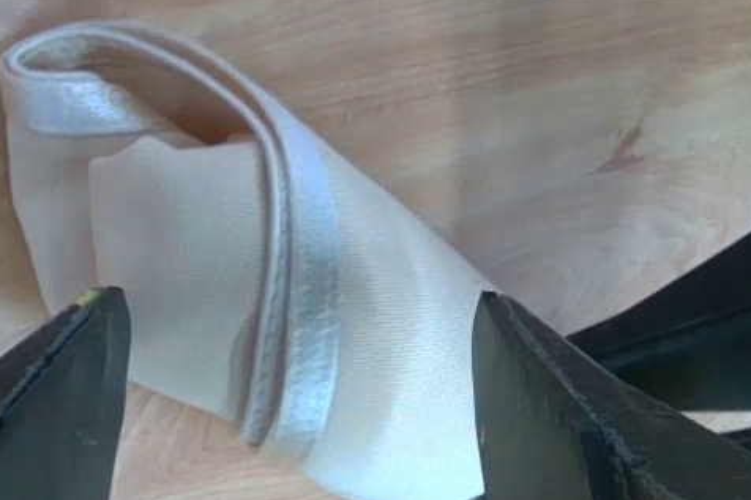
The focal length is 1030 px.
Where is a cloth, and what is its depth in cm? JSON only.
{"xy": [188, 201], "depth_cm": 15.7}
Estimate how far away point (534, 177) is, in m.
0.268
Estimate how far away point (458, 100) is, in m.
0.244
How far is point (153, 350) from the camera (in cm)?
16.3
